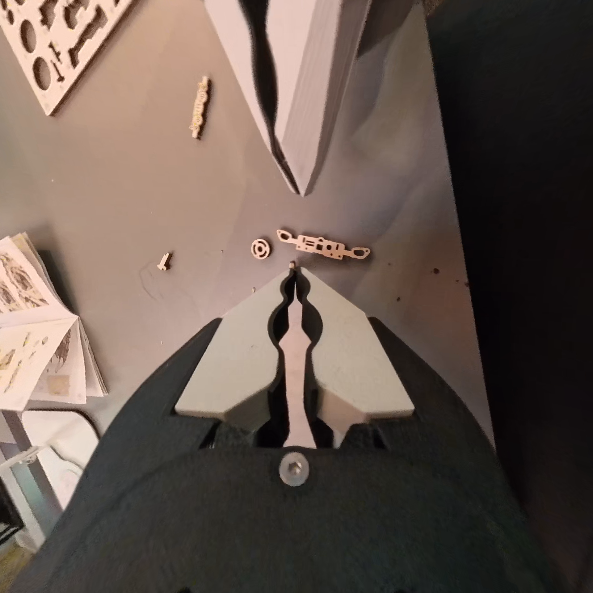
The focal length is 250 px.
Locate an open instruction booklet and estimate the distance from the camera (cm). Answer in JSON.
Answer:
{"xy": [41, 337], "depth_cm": 25.7}

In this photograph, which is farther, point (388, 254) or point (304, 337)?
point (304, 337)

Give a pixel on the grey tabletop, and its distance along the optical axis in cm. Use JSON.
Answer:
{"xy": [128, 199], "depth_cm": 19.3}

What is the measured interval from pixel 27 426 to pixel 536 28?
0.607m

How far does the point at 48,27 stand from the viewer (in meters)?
0.177

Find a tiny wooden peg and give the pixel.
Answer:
(292, 264)

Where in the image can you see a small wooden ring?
[260,248]

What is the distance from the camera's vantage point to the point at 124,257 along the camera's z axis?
21.0 cm

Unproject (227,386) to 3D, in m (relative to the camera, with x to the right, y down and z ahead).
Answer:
(-0.019, 0.025, 0.069)

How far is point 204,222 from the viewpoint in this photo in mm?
174

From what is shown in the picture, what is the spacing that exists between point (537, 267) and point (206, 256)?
191mm

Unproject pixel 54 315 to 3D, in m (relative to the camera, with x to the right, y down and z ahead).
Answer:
(-0.252, 0.020, 0.260)

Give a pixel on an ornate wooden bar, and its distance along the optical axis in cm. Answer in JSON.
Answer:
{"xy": [200, 107], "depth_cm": 15.0}

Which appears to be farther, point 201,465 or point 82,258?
point 82,258

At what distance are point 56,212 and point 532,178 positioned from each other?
0.342 m

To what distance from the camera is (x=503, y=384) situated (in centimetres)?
13.3

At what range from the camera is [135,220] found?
0.642 ft

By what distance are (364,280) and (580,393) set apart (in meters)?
0.117

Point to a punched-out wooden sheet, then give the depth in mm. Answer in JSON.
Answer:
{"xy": [48, 48], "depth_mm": 179}

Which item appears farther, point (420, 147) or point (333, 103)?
point (420, 147)

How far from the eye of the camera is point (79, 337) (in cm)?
25.1

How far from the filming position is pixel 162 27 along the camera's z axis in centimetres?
15.0

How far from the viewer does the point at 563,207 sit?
108 millimetres
